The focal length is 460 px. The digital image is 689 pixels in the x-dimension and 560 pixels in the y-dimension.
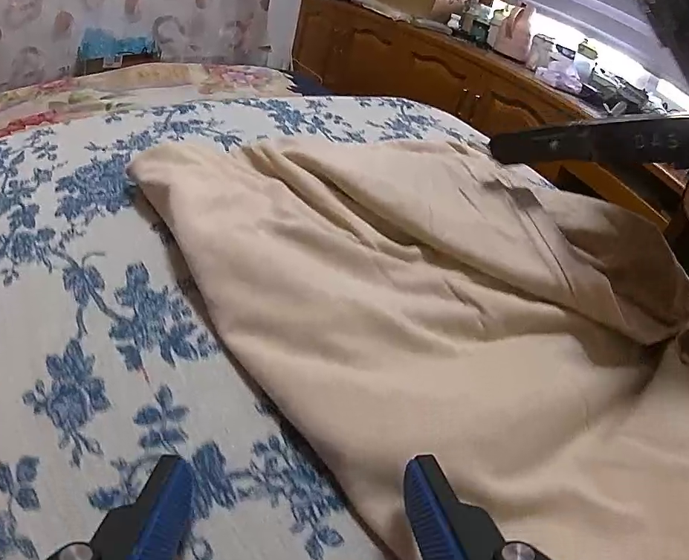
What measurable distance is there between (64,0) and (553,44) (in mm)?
1882

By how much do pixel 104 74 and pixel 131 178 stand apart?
119.4 centimetres

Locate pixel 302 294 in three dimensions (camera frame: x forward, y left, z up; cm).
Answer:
(17.4, 1.6, -0.5)

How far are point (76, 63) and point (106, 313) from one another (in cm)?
195.4

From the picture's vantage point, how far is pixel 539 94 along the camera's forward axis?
122.5cm

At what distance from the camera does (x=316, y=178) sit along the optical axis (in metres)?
0.228

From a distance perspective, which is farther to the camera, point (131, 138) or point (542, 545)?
point (131, 138)

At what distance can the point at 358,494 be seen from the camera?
0.129 m

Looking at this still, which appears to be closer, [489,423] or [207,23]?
[489,423]

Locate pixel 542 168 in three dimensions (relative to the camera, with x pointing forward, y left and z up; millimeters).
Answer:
(1267, -597, 350)

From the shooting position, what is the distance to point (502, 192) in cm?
25.1

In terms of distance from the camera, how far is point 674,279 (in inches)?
8.11

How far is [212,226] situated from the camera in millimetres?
190

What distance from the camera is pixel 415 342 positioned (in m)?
0.170

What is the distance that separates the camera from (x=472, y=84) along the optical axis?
140.3cm

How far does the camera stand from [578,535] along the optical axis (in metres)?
0.120

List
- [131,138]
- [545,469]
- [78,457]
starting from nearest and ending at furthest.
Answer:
1. [78,457]
2. [545,469]
3. [131,138]

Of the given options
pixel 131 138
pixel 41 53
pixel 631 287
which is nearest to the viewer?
pixel 631 287

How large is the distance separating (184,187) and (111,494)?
142mm

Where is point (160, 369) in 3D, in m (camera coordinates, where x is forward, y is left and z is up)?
(0.151, 0.065, -0.031)

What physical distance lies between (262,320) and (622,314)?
0.570 ft

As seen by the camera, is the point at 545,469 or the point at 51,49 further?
the point at 51,49

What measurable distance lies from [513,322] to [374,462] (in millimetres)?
93
